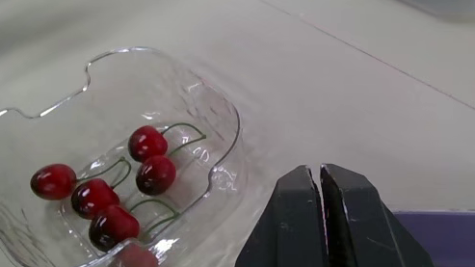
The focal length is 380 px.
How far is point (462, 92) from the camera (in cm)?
35.4
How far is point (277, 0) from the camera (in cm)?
46.1
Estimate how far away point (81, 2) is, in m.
0.47
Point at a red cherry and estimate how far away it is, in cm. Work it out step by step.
Position in the image: (53, 182)
Opposite edges: (53, 164), (53, 200)
Size in the image = 200 − 164 = 36 px
Actual size ≈ 2.7 cm
Depth = focal length × actual size / size in the image = 380 × 2.7 / 36 = 28.5 cm
